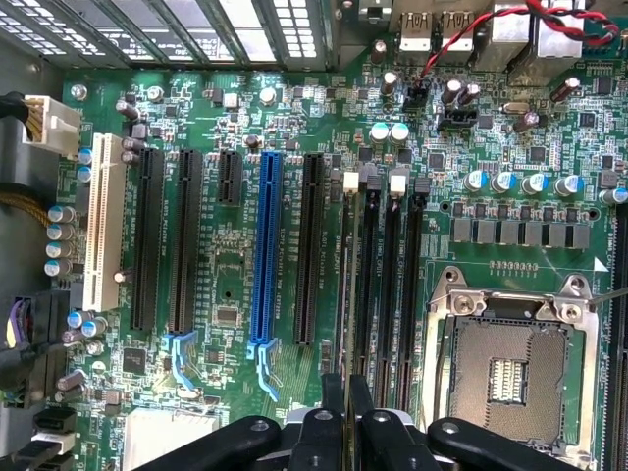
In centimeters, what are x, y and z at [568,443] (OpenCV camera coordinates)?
(11.8, 9.4, 17.6)

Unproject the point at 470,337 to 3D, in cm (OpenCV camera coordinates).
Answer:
(7.4, 4.5, 18.0)

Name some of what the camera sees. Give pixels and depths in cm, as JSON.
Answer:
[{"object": "ram", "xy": [343, 285], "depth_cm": 18.7}, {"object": "open CPU socket", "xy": [510, 366], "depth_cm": 17.9}]

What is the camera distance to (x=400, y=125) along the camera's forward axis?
0.583ft

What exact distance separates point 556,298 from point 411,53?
5.09 inches

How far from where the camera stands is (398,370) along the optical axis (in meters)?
0.18

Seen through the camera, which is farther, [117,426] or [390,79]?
[117,426]

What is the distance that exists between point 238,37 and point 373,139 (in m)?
0.07

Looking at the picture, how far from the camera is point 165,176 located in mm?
197

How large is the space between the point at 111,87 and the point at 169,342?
0.14 metres

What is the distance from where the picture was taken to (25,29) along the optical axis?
0.547ft

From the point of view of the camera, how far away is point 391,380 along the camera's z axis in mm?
184

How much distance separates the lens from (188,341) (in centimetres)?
19.1

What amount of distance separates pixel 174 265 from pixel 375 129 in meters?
0.12

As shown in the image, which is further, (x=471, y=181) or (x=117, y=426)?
(x=117, y=426)

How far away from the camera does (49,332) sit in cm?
18.7

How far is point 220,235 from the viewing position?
0.20m
